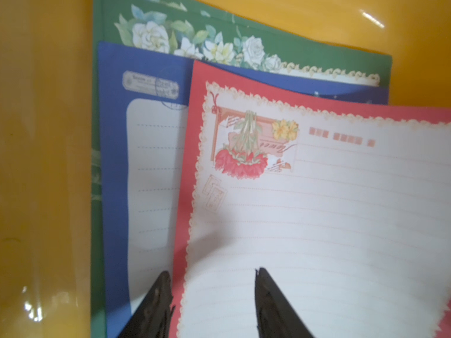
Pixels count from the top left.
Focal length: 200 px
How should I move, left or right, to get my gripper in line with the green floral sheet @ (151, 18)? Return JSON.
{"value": "left"}
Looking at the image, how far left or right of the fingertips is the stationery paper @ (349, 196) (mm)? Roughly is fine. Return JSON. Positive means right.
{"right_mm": 77}
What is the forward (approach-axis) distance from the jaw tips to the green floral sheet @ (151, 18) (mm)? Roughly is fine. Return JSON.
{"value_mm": 39}
